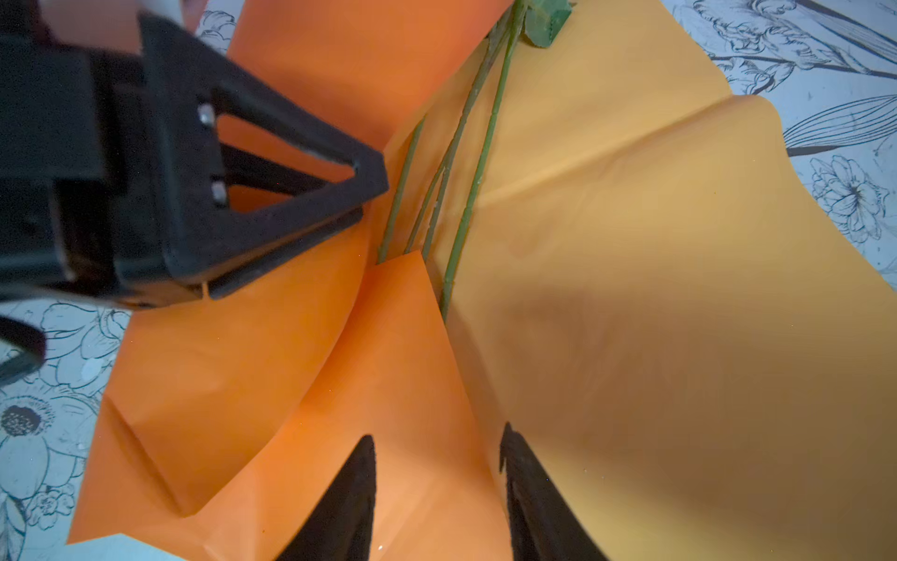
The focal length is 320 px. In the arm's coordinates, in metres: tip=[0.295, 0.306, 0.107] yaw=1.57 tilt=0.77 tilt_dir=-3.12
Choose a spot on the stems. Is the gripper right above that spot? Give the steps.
Stems: at (480, 169)
Going straight down, the gripper lands at: (439, 417)
Offset right in the image ≈ 0.030 m
Offset up in the image ≈ 0.153 m
Image right, in the arm's axes = (cos(yaw), sin(yaw)) = (cos(1.57), sin(1.57)) = (0.001, 1.000)
Image up, in the arm's axes = (-sin(yaw), cos(yaw)) = (-1.000, 0.001)
Move = offset right × image right + offset up × image up = 0.030 × (0.001, 1.000) + 0.153 × (-1.000, 0.001) = (-0.153, 0.030) m
Target = tip + move = (0.295, 0.306) + (-0.153, 0.030) = (0.142, 0.336) m
Distance to move = √((-0.153)² + 0.030²) = 0.156 m
Lined up (within 0.02 m)? 0.156 ≥ 0.02, so no
